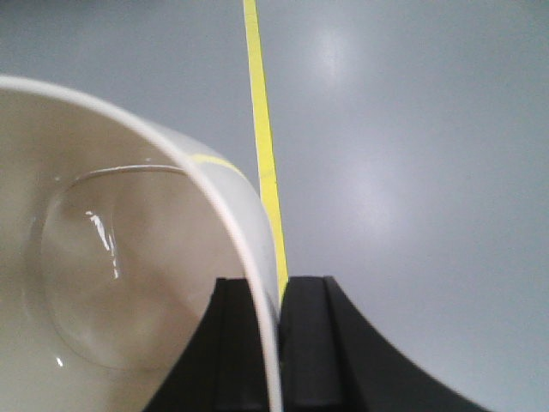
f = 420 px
Question: What is the distance between the camera and point [32, 289]? In centimeters, please. Leave out the unit.
Answer: 17.0

Question: What's the camera depth reading for the white bin at [112, 284]? In centimeters, please. Leave out the unit.
Answer: 18.1

Question: I'd like the distance from the camera to point [189, 267]. In centimeters, please. Leave out the unit.
Answer: 18.0

Question: Answer this for the image: point [318, 180] closer to the camera than point [535, 41]? Reply YES or NO.
Answer: YES

Question: Point [123, 154] is how far from the white bin at [112, 284]? In centimeters, please. Leave out the unit.
Answer: 6.0

Question: Find the real distance, not the image one, between point [354, 110] and point [318, 180]. In centimeters, please. Leave out the unit.
Answer: 33.6

Question: What's the length of the vector from point [314, 148] to point [32, 289]? In centimeters, please. Leave out the unit.
Answer: 127.2

